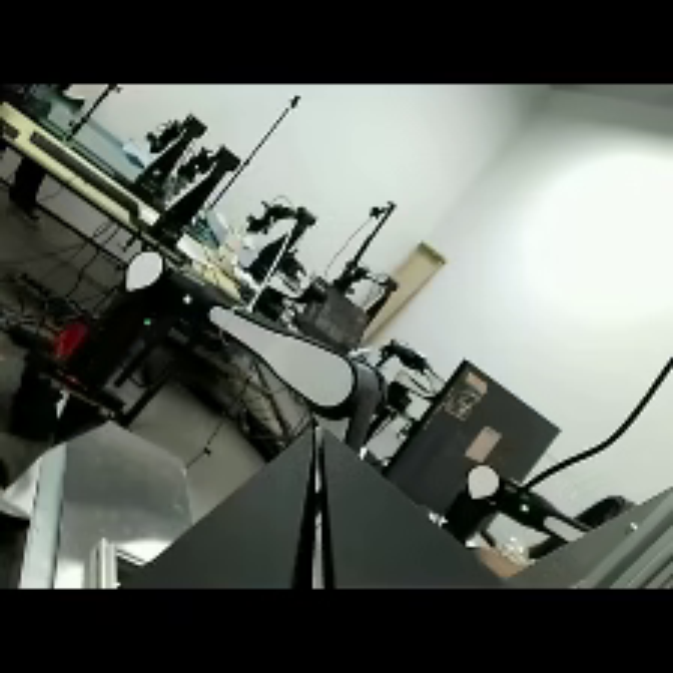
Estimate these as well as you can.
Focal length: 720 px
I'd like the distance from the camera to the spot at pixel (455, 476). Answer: Estimated at 1641 mm.
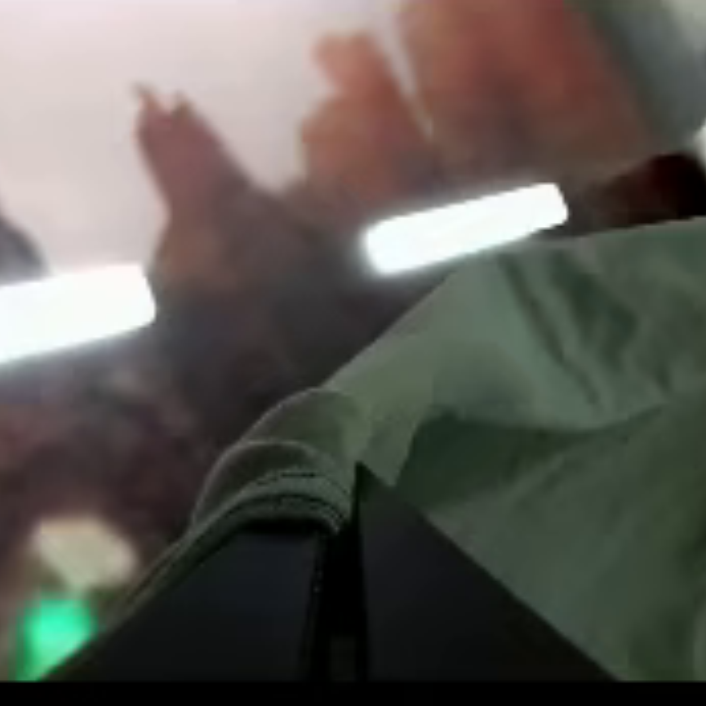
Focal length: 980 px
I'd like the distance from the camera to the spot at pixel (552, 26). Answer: Estimated at 714 mm.
